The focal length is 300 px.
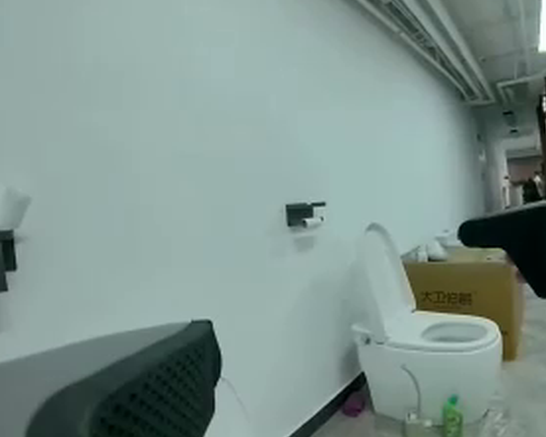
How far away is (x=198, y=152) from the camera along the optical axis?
3.593 feet

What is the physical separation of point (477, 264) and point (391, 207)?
0.721 m

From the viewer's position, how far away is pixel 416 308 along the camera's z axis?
1753mm

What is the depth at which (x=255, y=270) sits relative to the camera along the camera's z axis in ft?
4.056

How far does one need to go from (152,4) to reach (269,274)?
1103 mm

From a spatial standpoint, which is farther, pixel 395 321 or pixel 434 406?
pixel 395 321

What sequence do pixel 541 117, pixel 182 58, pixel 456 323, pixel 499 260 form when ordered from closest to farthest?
1. pixel 182 58
2. pixel 456 323
3. pixel 499 260
4. pixel 541 117

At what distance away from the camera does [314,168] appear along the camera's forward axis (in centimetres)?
148.0

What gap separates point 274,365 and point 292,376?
5.02 inches

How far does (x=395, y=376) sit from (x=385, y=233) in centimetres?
71.3

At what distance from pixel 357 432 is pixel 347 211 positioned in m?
1.138

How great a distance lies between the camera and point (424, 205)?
2351mm

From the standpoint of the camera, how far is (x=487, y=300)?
4.688 ft

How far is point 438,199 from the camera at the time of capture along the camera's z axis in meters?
2.588

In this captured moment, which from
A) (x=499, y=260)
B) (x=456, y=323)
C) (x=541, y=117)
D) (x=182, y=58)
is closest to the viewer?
(x=182, y=58)

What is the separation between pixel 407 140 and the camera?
2205 mm

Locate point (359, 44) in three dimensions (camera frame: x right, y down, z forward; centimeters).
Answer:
(52.8, -121.8, 180.4)

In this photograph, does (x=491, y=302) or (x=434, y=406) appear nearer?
(x=434, y=406)

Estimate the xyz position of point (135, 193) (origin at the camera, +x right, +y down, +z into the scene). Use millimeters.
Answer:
(-426, -67, 958)

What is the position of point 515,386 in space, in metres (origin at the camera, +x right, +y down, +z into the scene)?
(1.149, 0.958, 1.118)

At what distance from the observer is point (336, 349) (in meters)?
1.502

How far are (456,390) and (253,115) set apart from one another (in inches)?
56.96

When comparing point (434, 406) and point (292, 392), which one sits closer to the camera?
point (434, 406)
